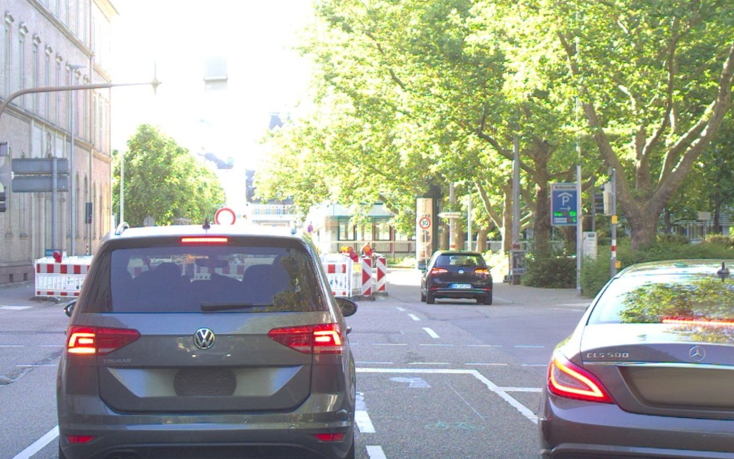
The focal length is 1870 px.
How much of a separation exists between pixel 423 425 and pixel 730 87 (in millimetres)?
45859

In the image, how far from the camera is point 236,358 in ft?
34.5

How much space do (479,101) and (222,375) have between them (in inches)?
2264

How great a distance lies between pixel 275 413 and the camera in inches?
415

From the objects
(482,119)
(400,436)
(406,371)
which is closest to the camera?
(400,436)

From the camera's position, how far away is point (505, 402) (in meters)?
18.0

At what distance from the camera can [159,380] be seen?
10.5 meters

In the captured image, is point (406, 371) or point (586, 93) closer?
point (406, 371)

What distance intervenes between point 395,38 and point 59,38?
12.4 m

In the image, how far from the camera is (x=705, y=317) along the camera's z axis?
1148 centimetres

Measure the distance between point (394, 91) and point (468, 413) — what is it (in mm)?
55766

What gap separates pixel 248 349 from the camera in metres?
10.5

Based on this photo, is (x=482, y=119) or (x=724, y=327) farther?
(x=482, y=119)

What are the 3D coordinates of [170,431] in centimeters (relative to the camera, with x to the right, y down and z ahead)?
(-109, 112, 1039)

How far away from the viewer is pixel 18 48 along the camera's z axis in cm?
5895

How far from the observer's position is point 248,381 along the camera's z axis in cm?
1053

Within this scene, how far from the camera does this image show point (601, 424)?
9567 millimetres

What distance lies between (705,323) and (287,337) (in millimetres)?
2653

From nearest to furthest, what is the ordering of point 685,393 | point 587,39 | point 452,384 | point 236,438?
point 685,393 < point 236,438 < point 452,384 < point 587,39

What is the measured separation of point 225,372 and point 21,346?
16918 mm

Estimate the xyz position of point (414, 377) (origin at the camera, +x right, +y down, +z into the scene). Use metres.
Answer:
(0.54, 1.65, 21.10)

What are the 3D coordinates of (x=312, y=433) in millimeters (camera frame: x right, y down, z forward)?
(-309, 1136, 10517)

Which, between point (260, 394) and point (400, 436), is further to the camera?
point (400, 436)
